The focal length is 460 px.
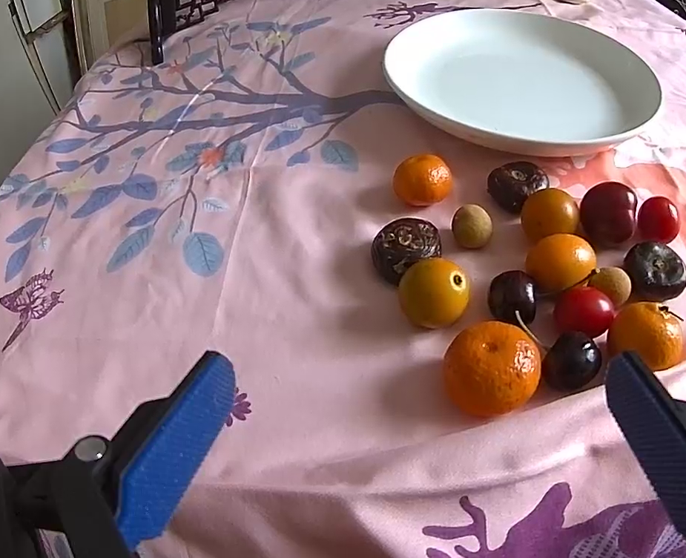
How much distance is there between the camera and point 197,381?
0.103 meters

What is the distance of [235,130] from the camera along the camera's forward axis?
0.385 meters

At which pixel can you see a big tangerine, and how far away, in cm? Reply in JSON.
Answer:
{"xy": [491, 366], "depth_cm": 18.8}

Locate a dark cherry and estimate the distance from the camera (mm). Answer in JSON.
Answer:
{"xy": [571, 360], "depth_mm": 194}

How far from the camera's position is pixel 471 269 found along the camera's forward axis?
0.261m

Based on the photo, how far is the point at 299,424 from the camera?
0.217m

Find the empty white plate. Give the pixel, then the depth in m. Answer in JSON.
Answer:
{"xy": [523, 79], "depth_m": 0.373}

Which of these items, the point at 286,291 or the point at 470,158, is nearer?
the point at 286,291

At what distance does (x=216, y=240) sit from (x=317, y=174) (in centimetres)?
8.9

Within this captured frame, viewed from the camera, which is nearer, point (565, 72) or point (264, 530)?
point (264, 530)

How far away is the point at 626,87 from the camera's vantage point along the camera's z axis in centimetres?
33.9

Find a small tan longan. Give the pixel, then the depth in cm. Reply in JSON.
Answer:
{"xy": [471, 225], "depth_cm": 25.9}

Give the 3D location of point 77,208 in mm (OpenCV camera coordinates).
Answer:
(-239, -53, 353)

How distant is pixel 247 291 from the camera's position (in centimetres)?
27.4

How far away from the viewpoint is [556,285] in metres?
0.225

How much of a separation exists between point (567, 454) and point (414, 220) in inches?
6.19

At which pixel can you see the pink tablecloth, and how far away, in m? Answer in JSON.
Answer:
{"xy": [286, 346], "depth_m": 0.248}

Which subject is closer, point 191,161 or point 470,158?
point 470,158

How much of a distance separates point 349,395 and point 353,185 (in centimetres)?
15.6

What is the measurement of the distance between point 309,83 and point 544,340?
32.6 centimetres

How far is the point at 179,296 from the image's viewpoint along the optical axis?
277 millimetres

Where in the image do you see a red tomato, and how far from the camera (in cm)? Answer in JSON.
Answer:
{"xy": [583, 312], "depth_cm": 21.0}

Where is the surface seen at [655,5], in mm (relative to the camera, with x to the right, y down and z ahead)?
(467, -413, 481)
